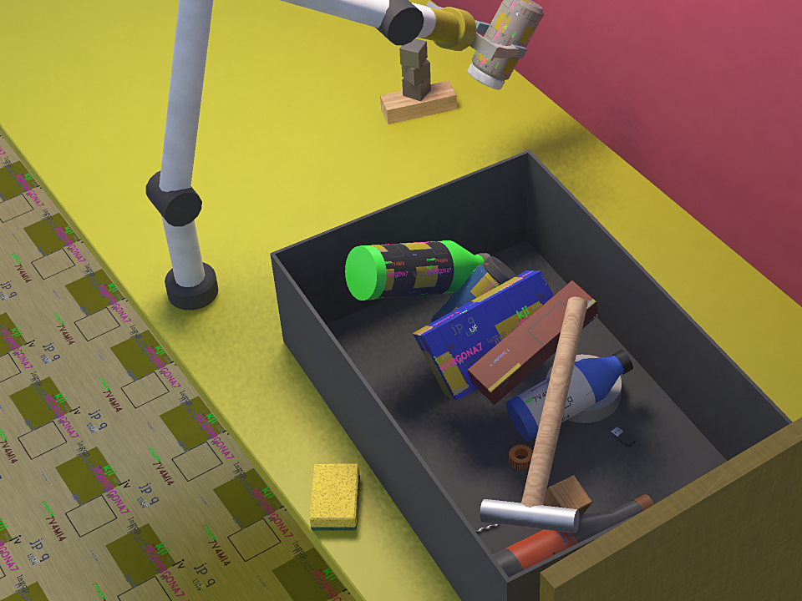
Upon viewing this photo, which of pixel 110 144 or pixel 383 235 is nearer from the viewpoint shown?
pixel 383 235

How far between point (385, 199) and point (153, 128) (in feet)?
1.39

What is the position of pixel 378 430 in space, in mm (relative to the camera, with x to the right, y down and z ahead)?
(-27, 158, 1914)

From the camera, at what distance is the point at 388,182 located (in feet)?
7.91

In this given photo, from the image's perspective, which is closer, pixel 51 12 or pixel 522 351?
pixel 522 351

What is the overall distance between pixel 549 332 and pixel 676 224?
461 mm

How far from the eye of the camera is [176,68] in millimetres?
1991

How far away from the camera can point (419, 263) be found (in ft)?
6.59

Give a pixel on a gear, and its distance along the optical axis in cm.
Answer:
(519,452), 201.3 cm

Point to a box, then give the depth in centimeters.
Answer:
[479,329], 196.7 centimeters

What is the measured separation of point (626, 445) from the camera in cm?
201.6

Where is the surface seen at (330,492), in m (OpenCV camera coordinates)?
(-0.088, 0.241, 1.963)

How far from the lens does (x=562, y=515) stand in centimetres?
176.4

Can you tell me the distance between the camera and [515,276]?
6.801 feet

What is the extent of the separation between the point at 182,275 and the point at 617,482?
0.68 m

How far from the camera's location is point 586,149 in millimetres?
2441

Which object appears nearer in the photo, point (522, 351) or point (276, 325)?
point (522, 351)

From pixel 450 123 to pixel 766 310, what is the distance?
61.3 cm

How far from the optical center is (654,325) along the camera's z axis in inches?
80.08
